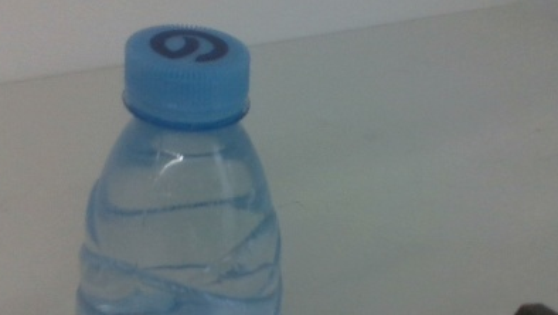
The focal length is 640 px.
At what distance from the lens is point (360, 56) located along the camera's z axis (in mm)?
577

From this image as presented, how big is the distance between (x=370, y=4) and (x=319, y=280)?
0.374 m

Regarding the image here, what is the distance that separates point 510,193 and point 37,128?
12.02 inches

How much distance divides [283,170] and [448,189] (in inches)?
4.15

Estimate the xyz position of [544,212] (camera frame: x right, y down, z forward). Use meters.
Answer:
(0.165, 0.034, 0.393)

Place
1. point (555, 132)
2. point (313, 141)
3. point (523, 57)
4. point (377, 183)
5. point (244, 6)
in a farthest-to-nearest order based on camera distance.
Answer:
point (523, 57) > point (244, 6) > point (555, 132) > point (313, 141) > point (377, 183)

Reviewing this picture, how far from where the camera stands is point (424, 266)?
33.8cm

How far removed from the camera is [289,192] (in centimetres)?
38.4

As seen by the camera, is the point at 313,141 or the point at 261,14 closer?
the point at 313,141

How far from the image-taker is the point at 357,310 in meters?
0.306

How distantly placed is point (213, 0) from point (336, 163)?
18.8 centimetres

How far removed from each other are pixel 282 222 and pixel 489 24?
43.1cm

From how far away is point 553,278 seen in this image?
0.339 metres

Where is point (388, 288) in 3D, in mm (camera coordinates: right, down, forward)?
(56, 67, 321)

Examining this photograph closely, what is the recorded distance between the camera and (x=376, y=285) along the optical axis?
321mm

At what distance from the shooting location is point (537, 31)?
682 mm

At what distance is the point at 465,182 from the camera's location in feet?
1.360

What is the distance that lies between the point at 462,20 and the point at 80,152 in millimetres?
453

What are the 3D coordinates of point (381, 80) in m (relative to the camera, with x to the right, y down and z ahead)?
(0.086, -0.064, 0.536)

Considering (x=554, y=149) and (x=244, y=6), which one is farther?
(x=244, y=6)

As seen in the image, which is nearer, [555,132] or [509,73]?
[555,132]

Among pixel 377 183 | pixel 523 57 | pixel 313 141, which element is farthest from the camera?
pixel 523 57

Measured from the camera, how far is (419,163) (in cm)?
42.8
